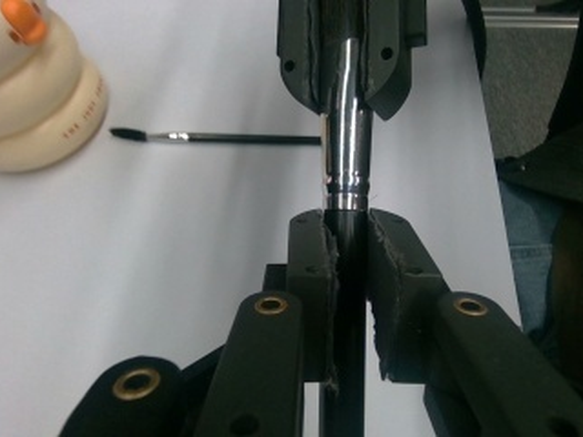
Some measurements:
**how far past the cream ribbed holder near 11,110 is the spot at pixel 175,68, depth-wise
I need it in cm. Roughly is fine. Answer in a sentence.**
The distance from the camera to the spot at pixel 175,68 exceeds that to the cream ribbed holder near 11,110 by 8 centimetres.

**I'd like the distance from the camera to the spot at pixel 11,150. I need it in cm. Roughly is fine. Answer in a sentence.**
The spot at pixel 11,150 sits 25 centimetres from the camera.

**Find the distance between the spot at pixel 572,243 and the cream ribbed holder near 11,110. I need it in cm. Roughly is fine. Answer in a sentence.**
Taking depth into account, the spot at pixel 572,243 and the cream ribbed holder near 11,110 are 38 centimetres apart.

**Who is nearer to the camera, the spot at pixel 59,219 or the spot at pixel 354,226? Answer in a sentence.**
Of the spot at pixel 59,219 and the spot at pixel 354,226, the shallower in depth is the spot at pixel 354,226.

